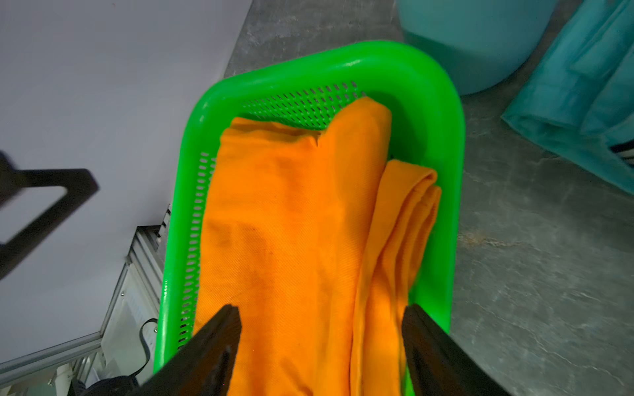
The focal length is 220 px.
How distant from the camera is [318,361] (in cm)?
13.7

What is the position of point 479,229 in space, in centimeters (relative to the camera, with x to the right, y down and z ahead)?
(13.6, 2.6, 18.4)

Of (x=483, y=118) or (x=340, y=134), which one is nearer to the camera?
(x=340, y=134)

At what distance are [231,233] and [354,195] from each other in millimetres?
136

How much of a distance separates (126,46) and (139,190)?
0.23 metres

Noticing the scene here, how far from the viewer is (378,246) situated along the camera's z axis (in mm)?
116

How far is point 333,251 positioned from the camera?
13.8 centimetres

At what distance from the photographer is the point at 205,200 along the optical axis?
24.9cm

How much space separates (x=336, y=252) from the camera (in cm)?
13.3

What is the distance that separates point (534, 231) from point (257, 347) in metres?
0.24

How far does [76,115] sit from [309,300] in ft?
1.33

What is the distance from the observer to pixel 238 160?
210mm

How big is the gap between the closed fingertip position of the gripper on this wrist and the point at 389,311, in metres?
0.04

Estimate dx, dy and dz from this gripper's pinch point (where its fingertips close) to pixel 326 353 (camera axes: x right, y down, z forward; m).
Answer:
(0.006, 0.036, 0.035)

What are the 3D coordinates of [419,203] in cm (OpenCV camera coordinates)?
(5.5, 0.4, 11.8)

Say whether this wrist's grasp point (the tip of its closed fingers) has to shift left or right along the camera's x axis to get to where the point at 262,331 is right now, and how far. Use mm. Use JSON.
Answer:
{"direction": "left", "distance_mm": 48}

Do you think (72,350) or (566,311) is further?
(72,350)

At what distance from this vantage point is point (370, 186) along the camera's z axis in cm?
13.0

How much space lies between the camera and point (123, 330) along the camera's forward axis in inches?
18.42

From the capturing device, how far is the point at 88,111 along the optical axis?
320mm

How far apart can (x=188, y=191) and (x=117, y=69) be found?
0.24 m

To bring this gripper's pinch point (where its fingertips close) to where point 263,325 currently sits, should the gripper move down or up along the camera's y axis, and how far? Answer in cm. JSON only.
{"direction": "down", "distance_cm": 5.8}

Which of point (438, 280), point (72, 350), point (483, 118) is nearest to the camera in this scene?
point (438, 280)

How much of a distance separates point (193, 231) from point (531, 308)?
0.31 metres

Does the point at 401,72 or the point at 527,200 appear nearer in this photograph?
the point at 401,72

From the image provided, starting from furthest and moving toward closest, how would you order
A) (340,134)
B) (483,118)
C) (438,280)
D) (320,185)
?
1. (483,118)
2. (320,185)
3. (340,134)
4. (438,280)

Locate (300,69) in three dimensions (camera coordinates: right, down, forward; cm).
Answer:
(-1.1, -8.9, 16.8)
